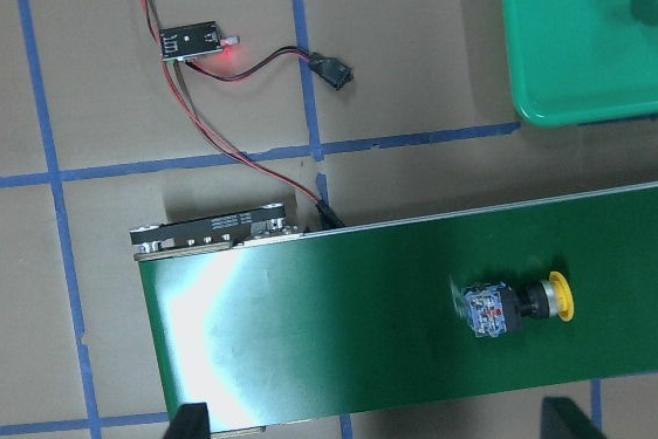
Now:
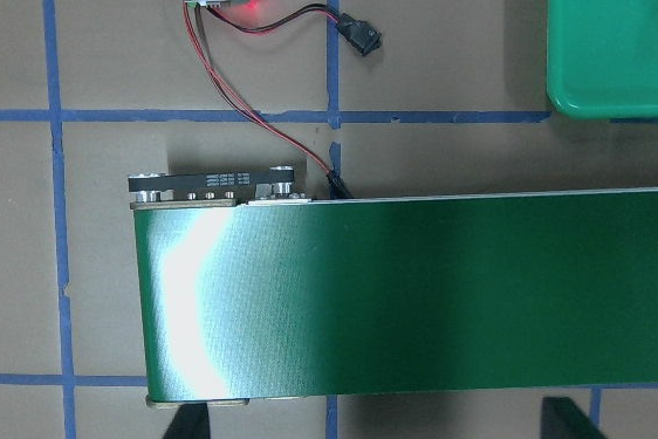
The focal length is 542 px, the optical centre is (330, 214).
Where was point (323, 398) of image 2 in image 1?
[336, 417]
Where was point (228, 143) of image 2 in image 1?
[220, 185]
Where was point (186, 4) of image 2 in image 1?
[165, 61]
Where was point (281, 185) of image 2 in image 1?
[274, 221]
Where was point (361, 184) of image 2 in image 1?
[350, 210]
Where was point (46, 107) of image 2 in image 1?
[45, 170]
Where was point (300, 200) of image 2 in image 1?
[293, 235]
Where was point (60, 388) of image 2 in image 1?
[87, 431]
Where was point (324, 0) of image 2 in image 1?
[294, 42]
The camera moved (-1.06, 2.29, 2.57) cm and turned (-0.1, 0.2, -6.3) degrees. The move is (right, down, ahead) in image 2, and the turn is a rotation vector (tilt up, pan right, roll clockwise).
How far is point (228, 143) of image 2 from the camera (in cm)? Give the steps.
Match in image 1: (220, 185)
Lens distortion: small
Without the rotation = (220, 185) rotated by (0.1, -0.2, 6.3) degrees = (222, 172)
Parallax in y = 172 - 143 = 29 px
Pixels from centre = 172 - 214 = -42 px
Depth = (focal length * move down - pixels from centre * move ahead) / parallax = (542 * 2.29 - (-42) * 2.57) / 29 = (1241.18 - (-107.94)) / 29 = 1349.12 / 29 = 46.5 cm
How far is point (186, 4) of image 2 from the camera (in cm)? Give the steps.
Match in image 1: (165, 61)
Lens distortion: small
Without the rotation = (165, 61) rotated by (0.1, -0.2, 6.3) degrees = (181, 43)
Parallax in y = 43 - 4 = 39 px
Pixels from centre = 43 - 214 = -171 px
Depth = (focal length * move down - pixels from centre * move ahead) / parallax = (542 * 2.29 - (-171) * 2.57) / 39 = (1241.18 - (-439.47)) / 39 = 1680.65 / 39 = 43.1 cm
